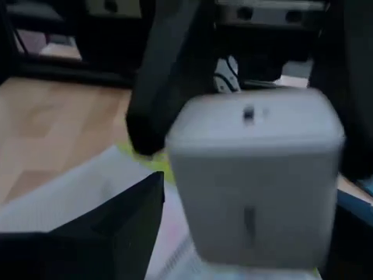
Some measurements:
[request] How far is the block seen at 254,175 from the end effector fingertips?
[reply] 4.8 cm
